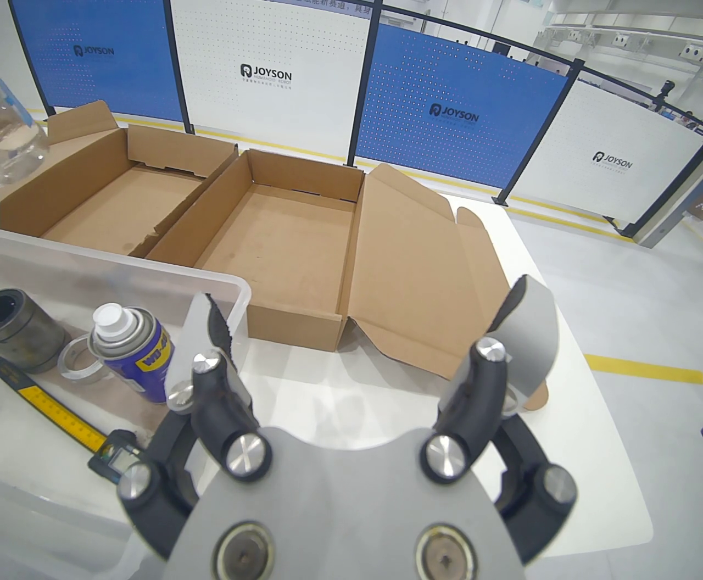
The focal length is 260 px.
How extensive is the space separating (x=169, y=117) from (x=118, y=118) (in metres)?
0.545

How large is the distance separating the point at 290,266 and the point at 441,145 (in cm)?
230.9

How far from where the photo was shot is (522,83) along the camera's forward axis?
1.800m

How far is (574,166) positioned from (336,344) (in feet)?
9.441

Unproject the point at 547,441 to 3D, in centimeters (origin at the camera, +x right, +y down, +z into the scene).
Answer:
(21.2, 17.5, 26.8)

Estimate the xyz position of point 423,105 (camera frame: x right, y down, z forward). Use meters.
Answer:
(0.566, -1.351, 2.003)

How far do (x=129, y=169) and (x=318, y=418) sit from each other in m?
0.550

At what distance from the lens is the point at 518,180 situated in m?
2.308

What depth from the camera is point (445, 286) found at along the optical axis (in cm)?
36.2

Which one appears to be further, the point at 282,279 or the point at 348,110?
the point at 348,110

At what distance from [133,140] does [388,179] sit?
18.41 inches

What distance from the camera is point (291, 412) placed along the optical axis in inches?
9.82

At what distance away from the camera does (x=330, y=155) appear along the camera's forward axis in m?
2.368

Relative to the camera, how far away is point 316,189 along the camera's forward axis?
0.494 metres

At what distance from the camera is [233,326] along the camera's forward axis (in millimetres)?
197

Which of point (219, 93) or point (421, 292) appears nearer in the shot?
point (421, 292)

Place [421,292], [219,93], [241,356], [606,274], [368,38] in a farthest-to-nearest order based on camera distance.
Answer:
1. [219,93]
2. [606,274]
3. [368,38]
4. [421,292]
5. [241,356]

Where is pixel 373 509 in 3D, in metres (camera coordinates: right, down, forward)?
(0.005, 0.046, 0.051)

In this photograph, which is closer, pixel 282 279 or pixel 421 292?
pixel 421 292

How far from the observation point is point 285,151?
233.1 centimetres

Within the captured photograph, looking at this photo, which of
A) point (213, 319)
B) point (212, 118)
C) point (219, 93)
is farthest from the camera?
point (212, 118)

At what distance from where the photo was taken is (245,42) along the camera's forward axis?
1817 mm

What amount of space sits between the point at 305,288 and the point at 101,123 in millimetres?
501
